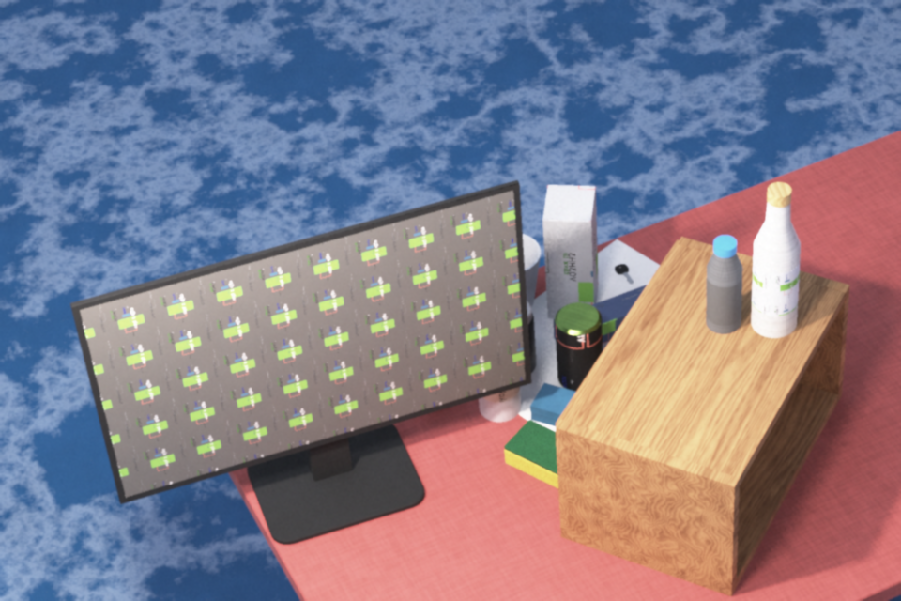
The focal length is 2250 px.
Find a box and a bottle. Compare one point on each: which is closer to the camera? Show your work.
Box: pixel (570, 246), depth ≈ 323.0 cm
Bottle: pixel (724, 287), depth ≈ 292.5 cm
Comparison: 292.5 < 323.0
Closer to the camera: bottle
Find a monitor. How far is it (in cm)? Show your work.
Pixel: (312, 360)
Edges: (105, 444), (527, 328)
Apparent size = sqrt((527 - 105)^2 + (444 - 328)^2) = 438 px
True size ≈ 58.4 cm
Distance = focal length * true size / apparent size = 2250 * 58.4 / 438 = 300.0 cm
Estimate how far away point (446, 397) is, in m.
3.078
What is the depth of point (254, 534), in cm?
390.3
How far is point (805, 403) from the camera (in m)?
3.151
